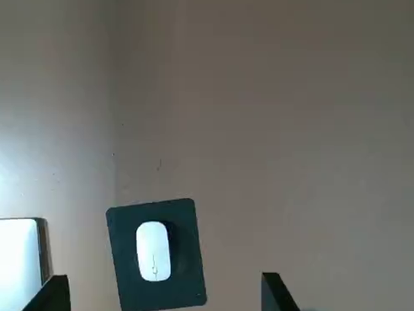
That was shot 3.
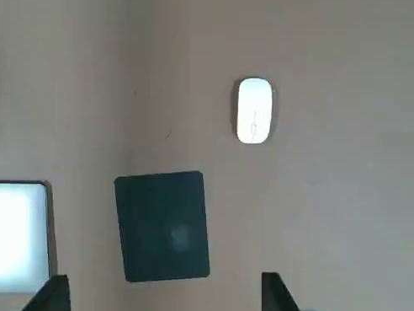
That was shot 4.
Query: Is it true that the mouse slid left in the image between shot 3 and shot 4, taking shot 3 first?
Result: No
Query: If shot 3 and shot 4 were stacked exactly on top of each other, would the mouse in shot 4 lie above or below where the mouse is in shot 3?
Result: Above
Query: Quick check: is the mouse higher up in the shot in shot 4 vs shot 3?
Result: Yes
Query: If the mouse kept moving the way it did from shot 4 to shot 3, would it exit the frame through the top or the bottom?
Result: The bottom
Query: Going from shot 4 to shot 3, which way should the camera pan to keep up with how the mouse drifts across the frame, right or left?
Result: Left
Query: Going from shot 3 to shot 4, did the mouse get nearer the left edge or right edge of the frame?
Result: Right edge
